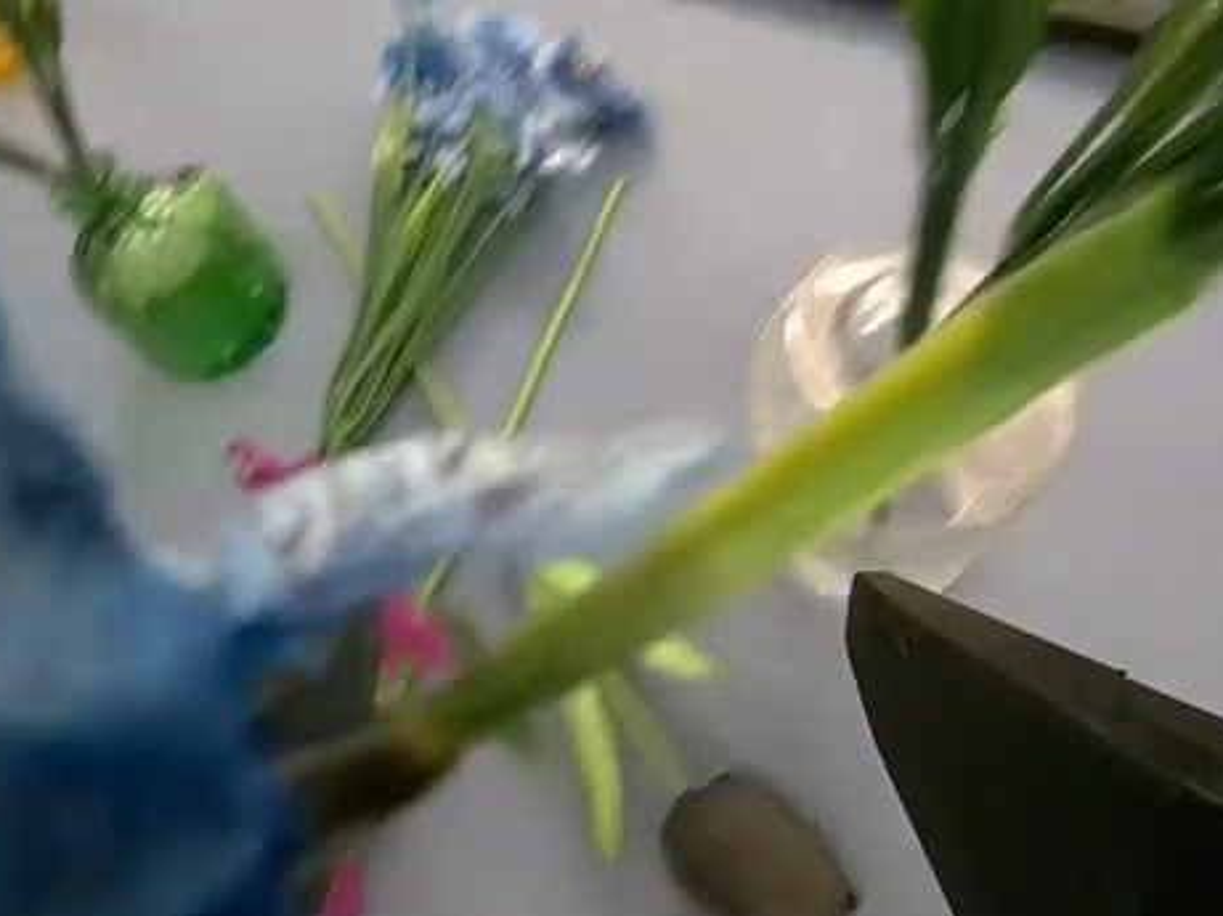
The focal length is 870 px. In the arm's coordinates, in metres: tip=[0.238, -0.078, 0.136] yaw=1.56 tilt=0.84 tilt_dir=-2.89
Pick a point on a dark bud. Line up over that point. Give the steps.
Dark bud: pixel (757, 872)
Where the gripper would land: (744, 756)
Gap right in the image ≈ 0.003 m
Gap up in the image ≈ -0.029 m
Image right, in the arm's axes = (cos(yaw), sin(yaw)) = (cos(1.56), sin(1.56)) = (0.011, 1.000)
Image up, in the arm's axes = (-sin(yaw), cos(yaw)) = (-1.000, 0.011)
Move = gap right * image right + gap up * image up = 0.003 * (0.011, 1.000) + (-0.029) * (-1.000, 0.011) = (0.029, 0.003) m
New position = tip + move = (0.238, -0.078) + (0.029, 0.003) = (0.267, -0.075) m
Distance to move = sqrt(0.029^2 + 0.003^2) = 0.029 m
Lined up before the move (within 0.02 m)? 0.029 >= 0.02, so no
